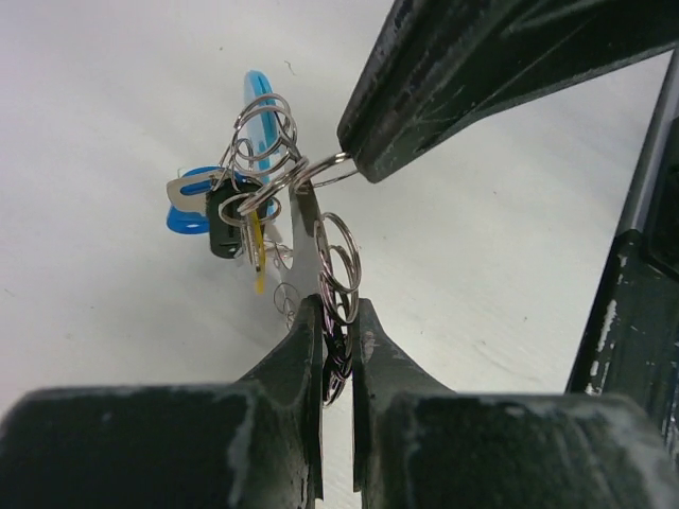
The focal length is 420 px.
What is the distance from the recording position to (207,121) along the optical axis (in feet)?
1.005

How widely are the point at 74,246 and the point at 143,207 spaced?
1.83 inches

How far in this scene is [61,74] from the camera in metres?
0.297

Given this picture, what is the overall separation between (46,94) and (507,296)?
35.9 cm

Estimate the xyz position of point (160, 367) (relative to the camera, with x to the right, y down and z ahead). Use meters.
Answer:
(-0.105, 0.065, 0.234)

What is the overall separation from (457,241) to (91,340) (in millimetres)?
248

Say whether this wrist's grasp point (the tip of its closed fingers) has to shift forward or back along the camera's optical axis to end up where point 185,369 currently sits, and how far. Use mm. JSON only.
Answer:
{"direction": "forward", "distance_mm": 87}

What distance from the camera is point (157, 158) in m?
0.286

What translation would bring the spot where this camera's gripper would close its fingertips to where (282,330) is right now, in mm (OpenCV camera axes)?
(-37, 28, 108)

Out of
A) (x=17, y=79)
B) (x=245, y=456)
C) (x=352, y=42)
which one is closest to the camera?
(x=245, y=456)

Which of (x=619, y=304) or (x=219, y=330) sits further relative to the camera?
(x=619, y=304)

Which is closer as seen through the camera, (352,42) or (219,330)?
(219,330)

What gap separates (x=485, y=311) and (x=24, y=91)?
0.357 meters

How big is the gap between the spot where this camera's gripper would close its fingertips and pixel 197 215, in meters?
0.066

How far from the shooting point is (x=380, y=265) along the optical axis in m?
0.289

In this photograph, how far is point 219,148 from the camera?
299 mm

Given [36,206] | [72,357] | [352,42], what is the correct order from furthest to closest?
[352,42]
[36,206]
[72,357]

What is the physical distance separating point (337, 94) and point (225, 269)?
0.177 meters

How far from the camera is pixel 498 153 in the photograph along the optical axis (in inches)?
13.99

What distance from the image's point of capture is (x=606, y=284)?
32.6 cm

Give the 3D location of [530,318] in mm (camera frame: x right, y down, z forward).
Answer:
(134, 47, 298)

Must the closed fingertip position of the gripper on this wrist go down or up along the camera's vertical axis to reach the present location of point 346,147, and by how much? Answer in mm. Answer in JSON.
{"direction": "up", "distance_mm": 42}

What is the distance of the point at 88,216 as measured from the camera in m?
0.260

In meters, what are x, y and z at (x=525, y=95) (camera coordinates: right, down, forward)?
(0.041, -0.036, 0.093)

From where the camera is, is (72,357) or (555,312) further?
(555,312)

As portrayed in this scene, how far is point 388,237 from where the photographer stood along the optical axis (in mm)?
300

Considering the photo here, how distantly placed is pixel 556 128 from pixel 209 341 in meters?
0.354
